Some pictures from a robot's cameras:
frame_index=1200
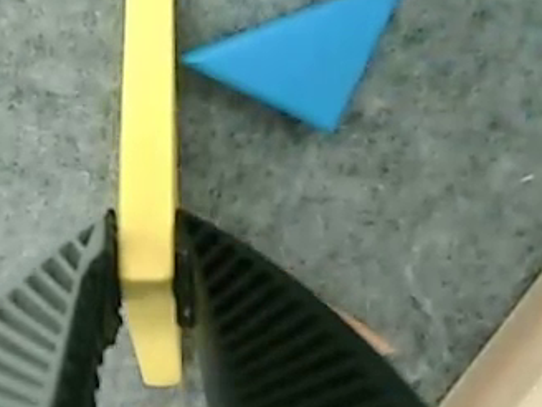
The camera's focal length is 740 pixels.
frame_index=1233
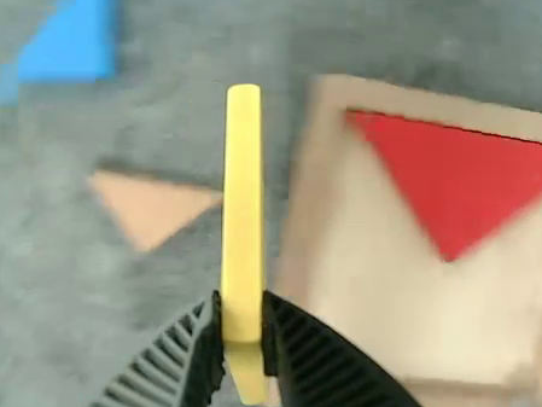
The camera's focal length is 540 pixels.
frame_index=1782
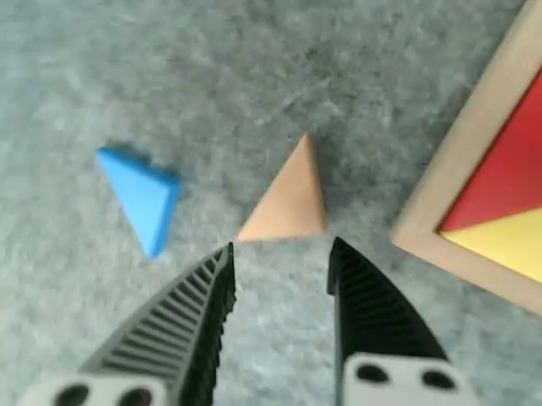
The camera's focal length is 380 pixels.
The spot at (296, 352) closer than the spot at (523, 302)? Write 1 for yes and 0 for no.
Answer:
0
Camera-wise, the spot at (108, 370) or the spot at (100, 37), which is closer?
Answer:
spot at (108, 370)
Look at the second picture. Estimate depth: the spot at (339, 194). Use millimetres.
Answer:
190
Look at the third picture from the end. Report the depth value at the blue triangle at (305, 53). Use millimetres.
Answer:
131
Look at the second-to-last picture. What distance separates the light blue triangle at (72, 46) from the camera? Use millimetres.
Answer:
182
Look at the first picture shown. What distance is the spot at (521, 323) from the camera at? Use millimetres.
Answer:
159
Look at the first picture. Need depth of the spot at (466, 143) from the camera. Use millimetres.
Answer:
147
